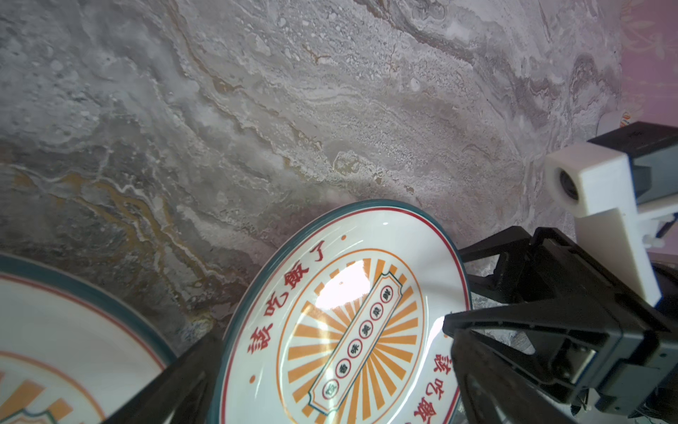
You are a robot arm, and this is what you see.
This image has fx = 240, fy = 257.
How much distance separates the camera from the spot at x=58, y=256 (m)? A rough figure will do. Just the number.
0.10

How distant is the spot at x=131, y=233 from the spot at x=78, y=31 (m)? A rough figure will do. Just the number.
0.09

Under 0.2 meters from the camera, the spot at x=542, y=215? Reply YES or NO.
NO.

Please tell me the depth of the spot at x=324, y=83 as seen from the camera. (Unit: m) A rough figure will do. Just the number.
0.16

